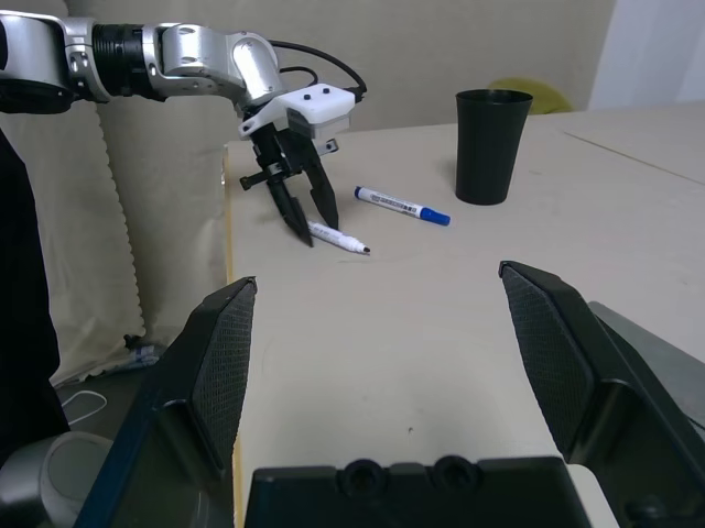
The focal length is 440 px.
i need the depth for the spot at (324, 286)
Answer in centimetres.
38.9 centimetres.
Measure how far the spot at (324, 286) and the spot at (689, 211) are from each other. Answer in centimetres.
43.2 centimetres.
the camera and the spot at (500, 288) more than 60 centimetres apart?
Nope.
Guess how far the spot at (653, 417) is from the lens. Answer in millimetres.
72 millimetres.
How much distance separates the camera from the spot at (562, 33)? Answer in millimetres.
1124 millimetres.
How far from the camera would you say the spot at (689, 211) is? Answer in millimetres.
492 millimetres.
